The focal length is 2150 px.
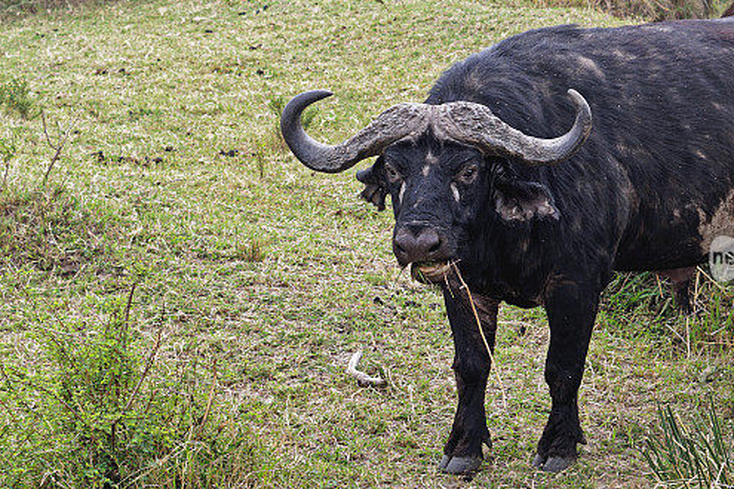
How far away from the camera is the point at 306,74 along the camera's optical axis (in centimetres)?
1937

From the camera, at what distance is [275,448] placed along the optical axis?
9194 millimetres

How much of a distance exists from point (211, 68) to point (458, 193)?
11385 millimetres

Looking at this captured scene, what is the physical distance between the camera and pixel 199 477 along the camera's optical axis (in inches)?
326

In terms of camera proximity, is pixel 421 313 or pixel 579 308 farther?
pixel 421 313

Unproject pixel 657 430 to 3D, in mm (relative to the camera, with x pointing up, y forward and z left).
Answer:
(-875, 10085, -1366)

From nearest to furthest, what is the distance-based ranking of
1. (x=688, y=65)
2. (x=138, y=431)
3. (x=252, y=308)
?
1. (x=138, y=431)
2. (x=688, y=65)
3. (x=252, y=308)

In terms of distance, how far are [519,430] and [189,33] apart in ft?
39.0

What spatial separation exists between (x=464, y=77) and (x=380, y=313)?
10.5ft

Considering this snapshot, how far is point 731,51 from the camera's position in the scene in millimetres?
10138

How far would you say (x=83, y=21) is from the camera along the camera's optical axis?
22842 mm

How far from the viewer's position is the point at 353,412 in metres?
10.4

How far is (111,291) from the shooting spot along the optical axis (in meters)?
12.1

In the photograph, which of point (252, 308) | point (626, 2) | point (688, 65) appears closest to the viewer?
point (688, 65)

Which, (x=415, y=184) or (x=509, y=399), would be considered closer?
(x=415, y=184)

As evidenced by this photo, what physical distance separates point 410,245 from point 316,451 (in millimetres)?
1990

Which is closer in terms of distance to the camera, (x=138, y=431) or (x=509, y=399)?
(x=138, y=431)

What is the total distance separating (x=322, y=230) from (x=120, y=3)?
10297mm

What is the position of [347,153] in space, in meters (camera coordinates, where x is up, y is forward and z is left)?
(0.37, 8.81, 0.08)

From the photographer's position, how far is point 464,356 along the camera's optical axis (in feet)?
30.9

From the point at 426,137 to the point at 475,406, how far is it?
154cm

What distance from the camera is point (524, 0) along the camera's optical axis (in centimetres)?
2264

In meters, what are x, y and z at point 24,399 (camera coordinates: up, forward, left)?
(-0.64, 8.97, 1.42)
